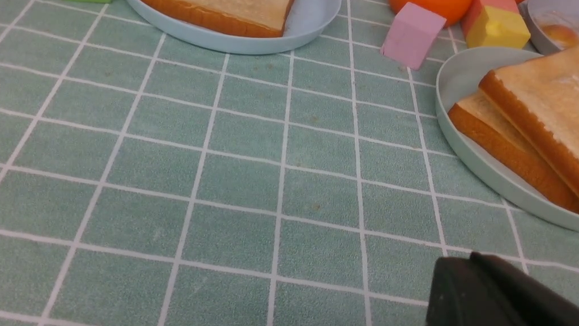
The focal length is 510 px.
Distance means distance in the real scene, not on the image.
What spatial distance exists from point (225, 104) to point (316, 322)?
0.173 meters

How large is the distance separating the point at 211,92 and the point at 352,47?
0.477ft

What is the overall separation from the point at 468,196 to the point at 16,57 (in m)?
0.319

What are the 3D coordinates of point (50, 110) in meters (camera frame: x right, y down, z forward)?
(-0.150, -0.033, 0.317)

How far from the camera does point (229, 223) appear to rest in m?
0.284

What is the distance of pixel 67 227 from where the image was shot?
258 millimetres

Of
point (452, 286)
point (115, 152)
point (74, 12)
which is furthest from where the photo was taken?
point (74, 12)

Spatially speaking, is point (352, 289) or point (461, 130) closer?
point (352, 289)

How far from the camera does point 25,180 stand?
0.897 ft

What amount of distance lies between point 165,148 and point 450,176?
0.191 meters

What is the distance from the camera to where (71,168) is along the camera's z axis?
0.942 ft

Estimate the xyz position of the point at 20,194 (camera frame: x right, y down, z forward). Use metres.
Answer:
(-0.142, 0.017, 0.266)

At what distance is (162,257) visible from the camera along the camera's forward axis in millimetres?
258

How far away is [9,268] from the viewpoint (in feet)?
0.771

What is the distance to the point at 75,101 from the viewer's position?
1.076 ft

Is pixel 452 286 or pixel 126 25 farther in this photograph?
pixel 126 25

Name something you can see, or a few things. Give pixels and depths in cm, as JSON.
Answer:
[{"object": "mint plate", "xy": [458, 78], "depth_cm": 42.6}]

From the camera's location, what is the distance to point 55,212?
26.3 cm
